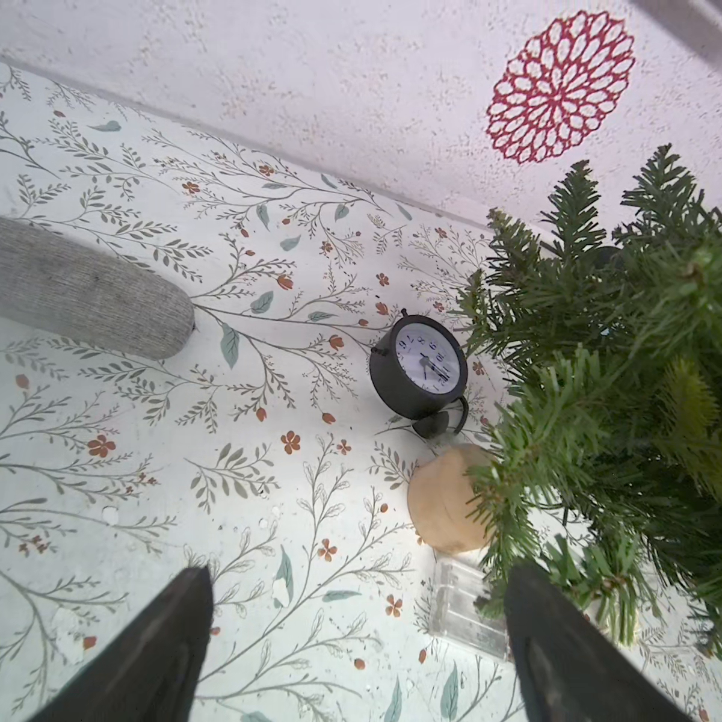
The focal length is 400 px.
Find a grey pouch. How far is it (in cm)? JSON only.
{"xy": [51, 284], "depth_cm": 26.0}
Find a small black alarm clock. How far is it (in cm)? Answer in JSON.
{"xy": [420, 366], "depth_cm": 35.7}
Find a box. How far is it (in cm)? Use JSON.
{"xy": [463, 608], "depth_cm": 31.4}
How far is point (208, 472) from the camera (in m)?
0.281
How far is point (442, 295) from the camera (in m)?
0.470
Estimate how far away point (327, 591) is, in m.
0.279
